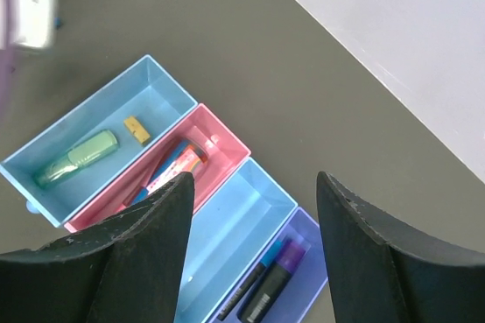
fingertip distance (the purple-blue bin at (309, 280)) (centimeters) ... 27.1
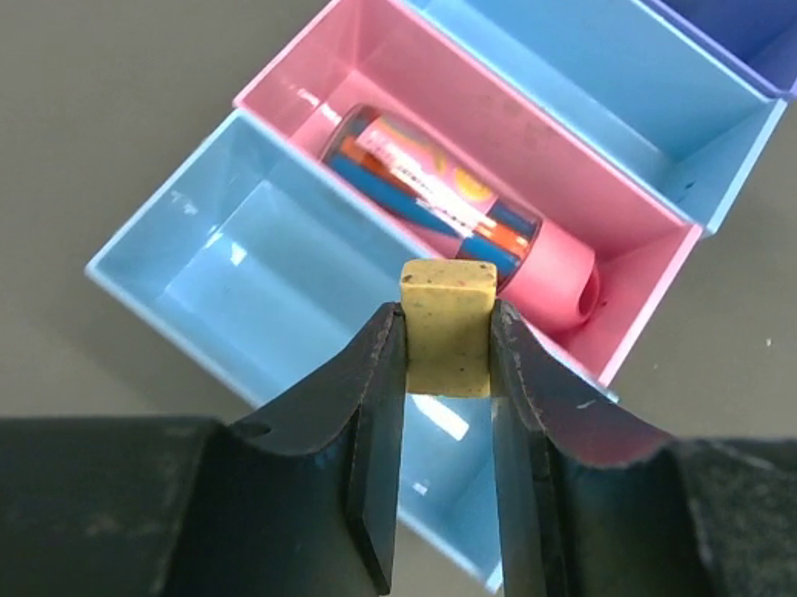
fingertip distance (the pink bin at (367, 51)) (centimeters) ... 16.8
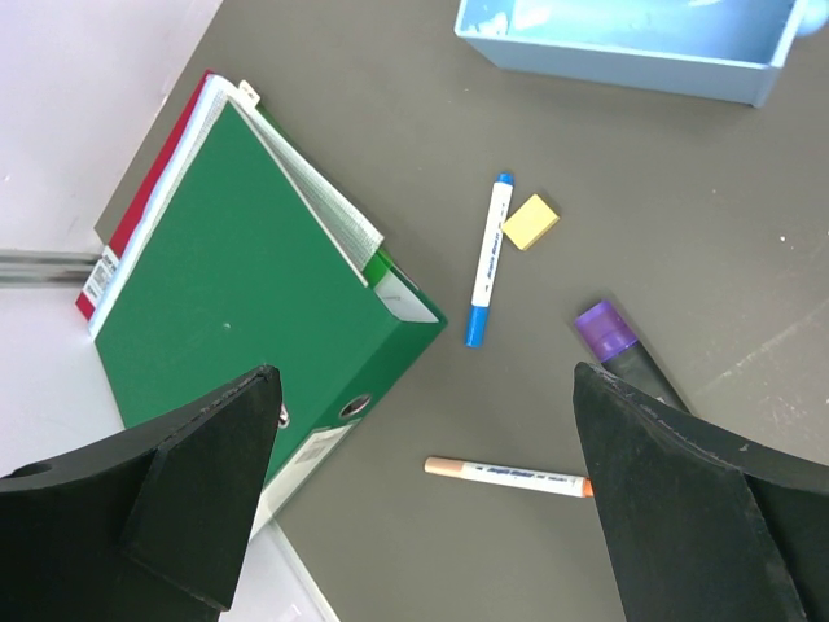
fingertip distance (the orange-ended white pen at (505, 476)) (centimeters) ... 23.7
